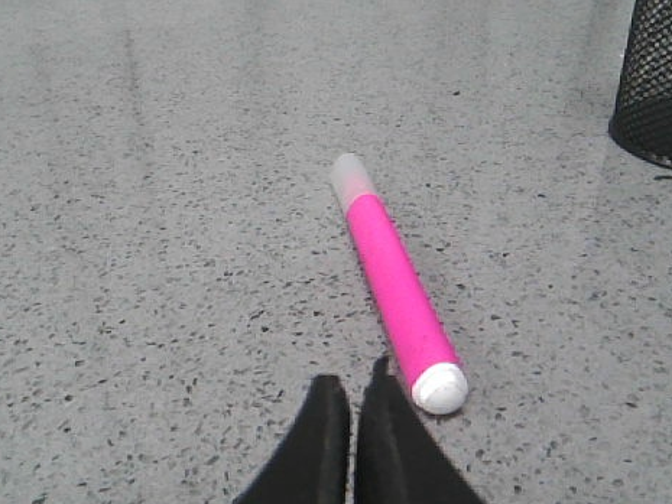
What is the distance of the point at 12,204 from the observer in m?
0.291

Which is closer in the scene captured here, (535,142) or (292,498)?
(292,498)

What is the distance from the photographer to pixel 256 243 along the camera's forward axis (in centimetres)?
26.2

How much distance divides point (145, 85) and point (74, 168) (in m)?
0.098

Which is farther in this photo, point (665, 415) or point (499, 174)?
point (499, 174)

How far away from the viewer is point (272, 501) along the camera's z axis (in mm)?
78

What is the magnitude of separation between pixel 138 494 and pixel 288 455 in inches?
4.03

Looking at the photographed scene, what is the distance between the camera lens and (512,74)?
395 millimetres

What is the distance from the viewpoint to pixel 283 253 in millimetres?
256

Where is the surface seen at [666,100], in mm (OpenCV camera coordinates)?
(141, -64, 299)

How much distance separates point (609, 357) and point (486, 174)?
0.373 ft

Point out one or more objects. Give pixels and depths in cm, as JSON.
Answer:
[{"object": "pink pen", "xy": [396, 286], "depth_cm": 21.3}]

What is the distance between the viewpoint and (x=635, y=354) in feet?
0.679

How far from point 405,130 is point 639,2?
0.374ft

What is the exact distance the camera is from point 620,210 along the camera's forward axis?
271mm

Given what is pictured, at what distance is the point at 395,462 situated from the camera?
86 mm

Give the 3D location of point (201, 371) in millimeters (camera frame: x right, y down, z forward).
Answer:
(-39, 34, 208)

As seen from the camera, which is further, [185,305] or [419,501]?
[185,305]
